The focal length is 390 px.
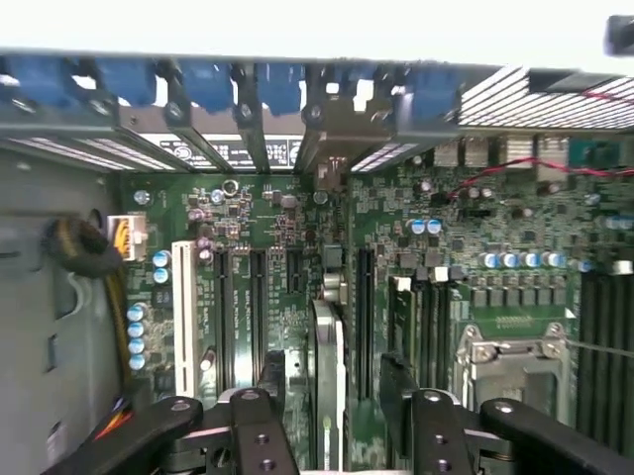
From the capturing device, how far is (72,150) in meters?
0.146

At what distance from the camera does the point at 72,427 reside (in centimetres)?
17.7

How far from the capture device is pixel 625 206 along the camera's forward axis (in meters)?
0.246

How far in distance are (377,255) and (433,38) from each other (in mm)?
163

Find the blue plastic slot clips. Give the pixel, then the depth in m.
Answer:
[209, 83], 0.100 m

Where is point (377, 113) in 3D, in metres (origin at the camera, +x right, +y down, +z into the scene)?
(0.019, -0.039, 0.118)

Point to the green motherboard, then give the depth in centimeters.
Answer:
(268, 208), 22.5 centimeters

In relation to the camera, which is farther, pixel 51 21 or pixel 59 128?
pixel 59 128

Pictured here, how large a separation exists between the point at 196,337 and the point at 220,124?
0.143 meters

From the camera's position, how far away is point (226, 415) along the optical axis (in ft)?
0.314

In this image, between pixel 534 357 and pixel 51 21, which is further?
pixel 534 357

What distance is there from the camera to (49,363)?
16.1 cm

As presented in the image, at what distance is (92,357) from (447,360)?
0.651 feet

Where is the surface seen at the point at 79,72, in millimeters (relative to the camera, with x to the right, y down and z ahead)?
(-64, -46, 104)

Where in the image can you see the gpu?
(327, 387)

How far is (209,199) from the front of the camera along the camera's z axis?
0.222 metres

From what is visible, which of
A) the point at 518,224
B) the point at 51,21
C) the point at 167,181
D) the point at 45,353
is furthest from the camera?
the point at 518,224

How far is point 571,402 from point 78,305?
11.50 inches

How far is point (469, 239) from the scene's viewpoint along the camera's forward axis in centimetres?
23.7

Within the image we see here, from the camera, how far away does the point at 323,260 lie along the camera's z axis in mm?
215
